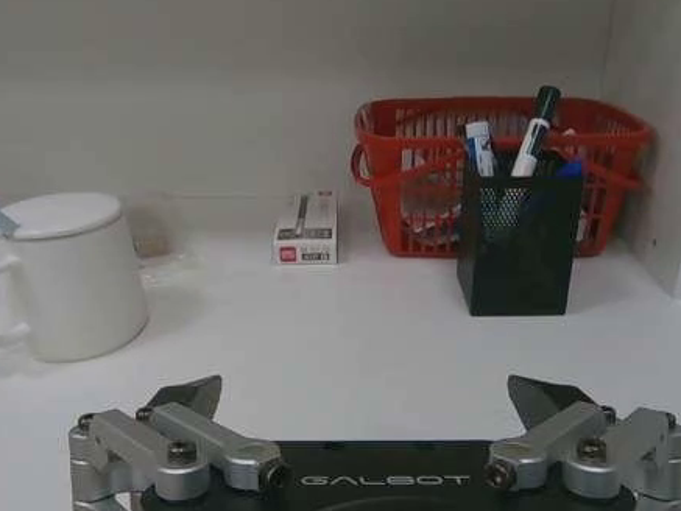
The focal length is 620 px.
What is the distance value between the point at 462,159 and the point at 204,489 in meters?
0.41

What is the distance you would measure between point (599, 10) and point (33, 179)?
0.67m

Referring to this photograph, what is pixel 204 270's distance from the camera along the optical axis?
1.814 feet

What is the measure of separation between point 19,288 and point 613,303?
431 millimetres

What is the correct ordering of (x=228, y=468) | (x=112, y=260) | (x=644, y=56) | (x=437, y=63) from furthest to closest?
(x=437, y=63) → (x=644, y=56) → (x=112, y=260) → (x=228, y=468)

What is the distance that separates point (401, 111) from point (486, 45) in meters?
0.11

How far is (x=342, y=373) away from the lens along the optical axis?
0.41 metres

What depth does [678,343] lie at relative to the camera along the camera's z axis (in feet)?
1.40

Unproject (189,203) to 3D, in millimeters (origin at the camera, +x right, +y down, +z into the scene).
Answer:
(-176, -61, 715)

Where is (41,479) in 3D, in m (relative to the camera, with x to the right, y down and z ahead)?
(-0.159, 0.119, 0.324)

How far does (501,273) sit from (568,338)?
0.213ft

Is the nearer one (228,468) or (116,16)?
(228,468)

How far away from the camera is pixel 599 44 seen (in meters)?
0.63

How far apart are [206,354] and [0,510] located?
0.16m

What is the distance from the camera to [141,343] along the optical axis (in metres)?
0.44

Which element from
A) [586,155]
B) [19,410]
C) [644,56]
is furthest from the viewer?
[644,56]

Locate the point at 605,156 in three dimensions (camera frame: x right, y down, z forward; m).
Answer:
(0.219, -0.082, 0.509)

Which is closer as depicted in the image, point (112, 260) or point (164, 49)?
point (112, 260)

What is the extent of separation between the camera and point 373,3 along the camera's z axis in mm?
631

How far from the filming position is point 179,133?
703 mm

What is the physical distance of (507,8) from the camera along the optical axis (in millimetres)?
624

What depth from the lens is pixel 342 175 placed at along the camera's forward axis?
27.98 inches

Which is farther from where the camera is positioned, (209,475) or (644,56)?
(644,56)
